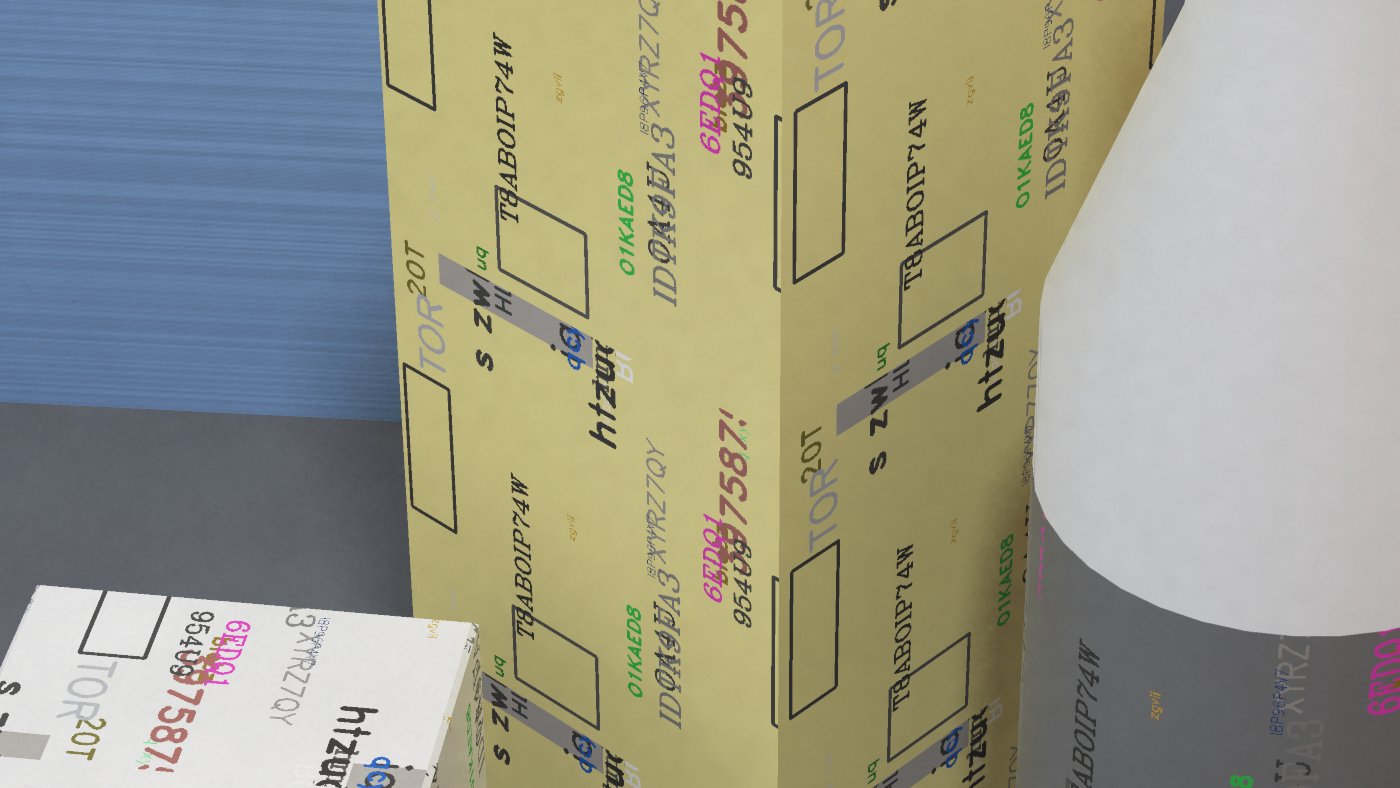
the surface at <488, 629> distance from lens:
56.9 centimetres
depth order the surface at <1323, 134> vs the surface at <975, 659> - farther:
the surface at <975, 659>
true distance the surface at <975, 659> to the surface at <1099, 752>:
6.8 centimetres
lens-to-surface at <1099, 752> distance:
49.4 centimetres
est. distance the surface at <530, 538> to the surface at <1323, 134>:
14.5 centimetres
the surface at <1297, 39> depth:
44.4 centimetres
